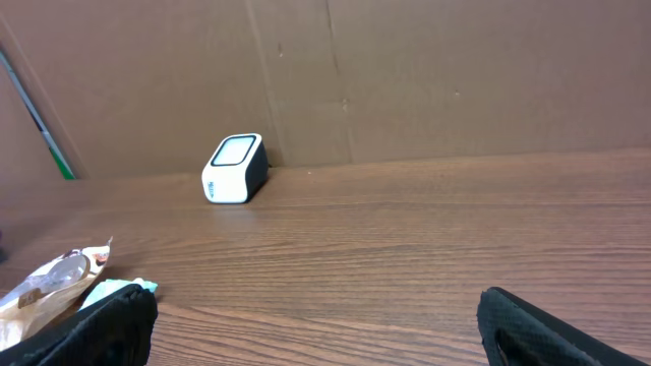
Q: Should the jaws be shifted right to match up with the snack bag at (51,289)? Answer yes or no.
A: no
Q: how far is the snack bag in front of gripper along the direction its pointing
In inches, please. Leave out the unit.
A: 8.4
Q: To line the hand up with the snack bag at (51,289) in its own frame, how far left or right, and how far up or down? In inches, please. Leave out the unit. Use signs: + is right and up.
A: (-12.2, -7.7)
